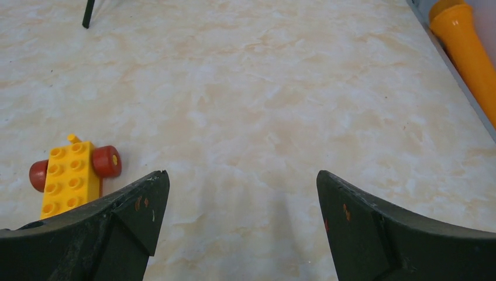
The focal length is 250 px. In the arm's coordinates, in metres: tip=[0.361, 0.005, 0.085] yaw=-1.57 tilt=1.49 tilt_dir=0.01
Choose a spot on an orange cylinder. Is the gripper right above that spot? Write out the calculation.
Orange cylinder: at (465, 52)
Spot straight below the gripper: (243, 218)
Error right in the image ≈ 0.289 m
Error up in the image ≈ 0.218 m
Image right, in the arm's axes = (cos(yaw), sin(yaw)) = (cos(-1.57), sin(-1.57)) = (0.001, -1.000)
Image up, in the arm's axes = (-sin(yaw), cos(yaw)) = (1.000, 0.001)
Move = error right × image right + error up × image up = 0.289 × (0.001, -1.000) + 0.218 × (1.000, 0.001) = (0.218, -0.289) m
Goal = tip + move = (0.361, 0.005) + (0.218, -0.289) = (0.579, -0.284) m
Length of the move = √(0.218² + (-0.289)²) = 0.362 m
Lined up (within 0.02 m)? 0.362 ≥ 0.02, so no
